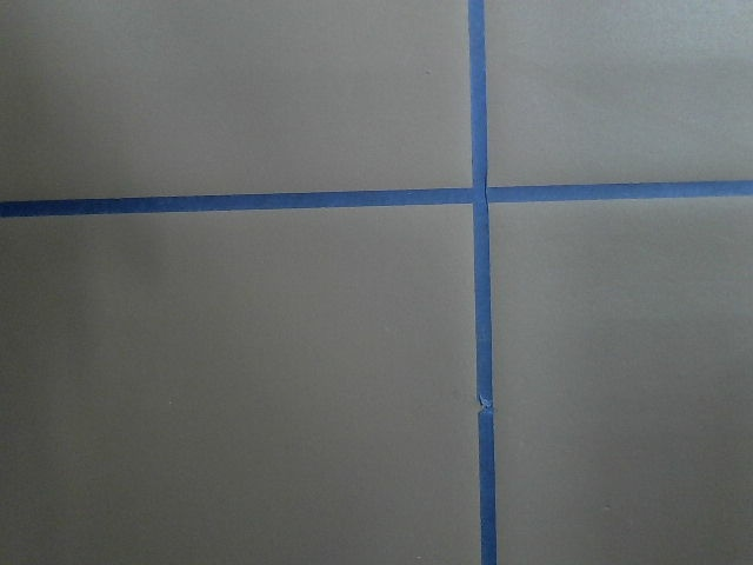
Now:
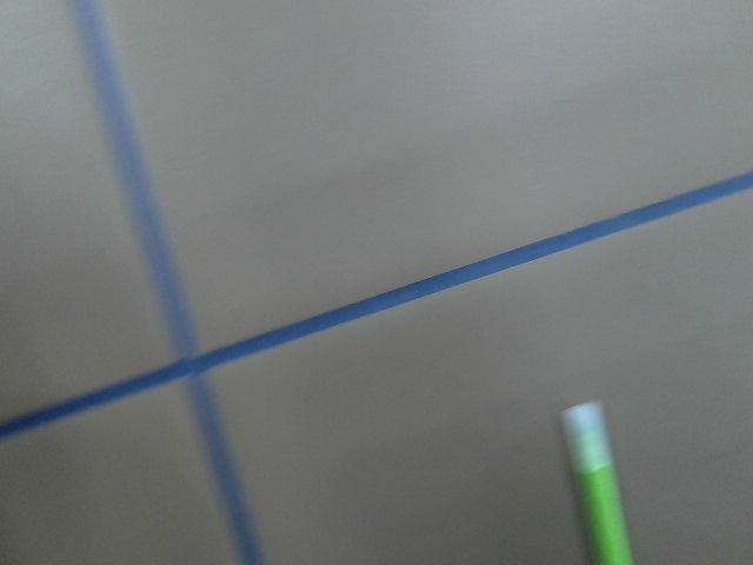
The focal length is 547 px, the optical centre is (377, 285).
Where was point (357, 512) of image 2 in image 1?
[583, 379]
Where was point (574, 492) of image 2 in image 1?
out of view
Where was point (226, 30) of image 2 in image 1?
out of view
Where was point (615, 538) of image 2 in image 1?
out of view
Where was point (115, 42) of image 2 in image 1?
out of view
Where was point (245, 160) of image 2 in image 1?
[578, 21]
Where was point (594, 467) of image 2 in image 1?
out of view
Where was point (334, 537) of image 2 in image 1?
[555, 396]
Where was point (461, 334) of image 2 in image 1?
[729, 241]
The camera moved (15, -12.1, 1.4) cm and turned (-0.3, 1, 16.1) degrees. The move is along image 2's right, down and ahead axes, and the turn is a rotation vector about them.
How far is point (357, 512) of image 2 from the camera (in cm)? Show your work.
Match in image 1: (583, 379)
Lens distortion: small
With the camera's turn undone = (583, 379) rotated by (0.3, -1, -16.1) degrees = (590, 316)
Parallax in x = 590 − 357 = 233 px
Pixels from centre = 590 − 377 = 213 px
Depth = (focal length × move right − pixels from centre × move ahead) / parallax = (547 × 15 − 213 × 1.4) / 233 = (8205 − 298.2) / 233 = 7906.8 / 233 = 33.9 cm
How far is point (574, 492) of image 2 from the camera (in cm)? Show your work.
Match in image 1: out of view, so can't triangulate
Estimated depth ≈ 34.3 cm
